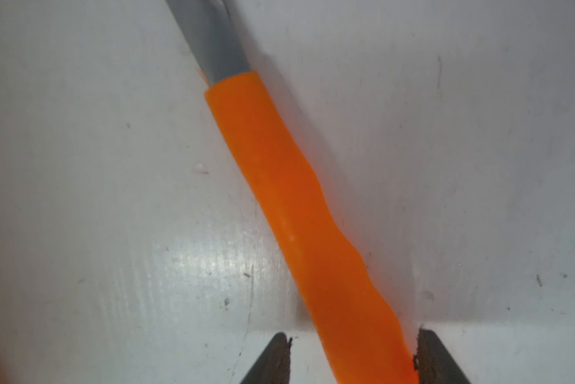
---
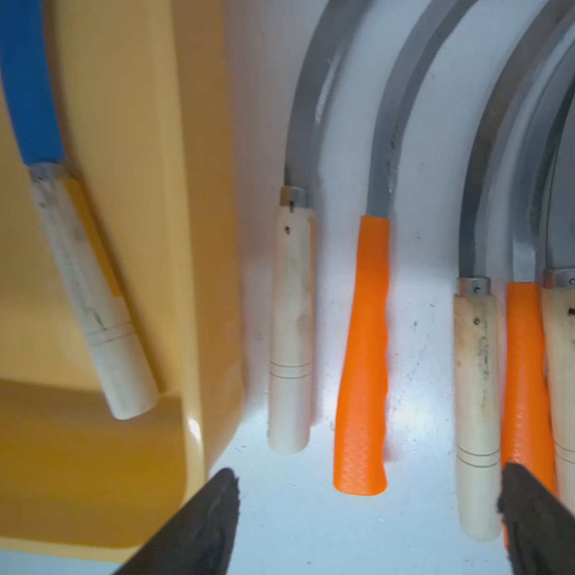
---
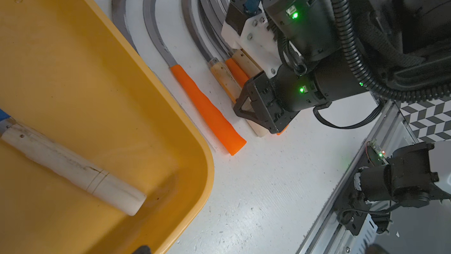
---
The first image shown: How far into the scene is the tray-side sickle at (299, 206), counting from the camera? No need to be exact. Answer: 3 inches
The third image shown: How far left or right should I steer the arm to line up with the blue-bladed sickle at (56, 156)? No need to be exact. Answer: left: 6 inches
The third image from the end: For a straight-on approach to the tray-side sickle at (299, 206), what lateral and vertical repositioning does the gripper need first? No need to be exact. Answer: left: 0 inches, up: 2 inches
